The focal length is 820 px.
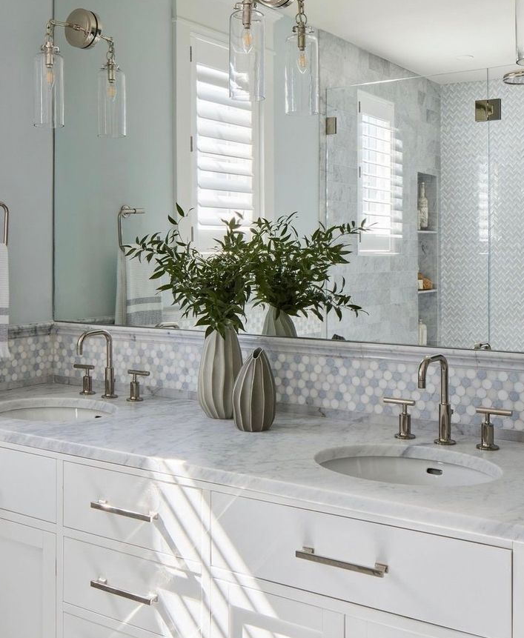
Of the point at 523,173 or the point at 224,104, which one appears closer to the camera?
the point at 523,173

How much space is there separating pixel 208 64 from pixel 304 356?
3.08ft

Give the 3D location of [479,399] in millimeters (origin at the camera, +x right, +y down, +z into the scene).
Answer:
(533, 198, 2002)

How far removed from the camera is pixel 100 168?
279cm

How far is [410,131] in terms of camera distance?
2.09m

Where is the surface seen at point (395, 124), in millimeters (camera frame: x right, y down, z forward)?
(337, -490, 2105)

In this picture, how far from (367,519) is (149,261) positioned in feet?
4.51

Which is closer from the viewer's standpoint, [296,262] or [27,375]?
[296,262]

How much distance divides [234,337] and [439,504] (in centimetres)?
95

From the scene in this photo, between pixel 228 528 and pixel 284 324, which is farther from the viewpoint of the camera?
pixel 284 324

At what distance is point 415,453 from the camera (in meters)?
1.90

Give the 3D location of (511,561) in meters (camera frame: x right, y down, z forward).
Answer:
(0.40, 0.39, 1.31)

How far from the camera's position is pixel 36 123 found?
8.43 feet

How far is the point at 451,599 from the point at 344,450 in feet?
1.87

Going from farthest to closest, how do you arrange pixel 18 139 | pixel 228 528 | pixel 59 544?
pixel 18 139
pixel 59 544
pixel 228 528

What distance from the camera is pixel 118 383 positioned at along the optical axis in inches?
107

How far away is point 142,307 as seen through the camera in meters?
2.69

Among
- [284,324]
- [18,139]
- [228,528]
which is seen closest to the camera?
[228,528]

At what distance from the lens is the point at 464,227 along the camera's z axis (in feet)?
6.63

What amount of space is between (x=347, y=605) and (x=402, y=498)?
0.23 m

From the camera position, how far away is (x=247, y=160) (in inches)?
94.6

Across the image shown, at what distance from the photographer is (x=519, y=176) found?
1.94m

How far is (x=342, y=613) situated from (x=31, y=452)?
0.91m
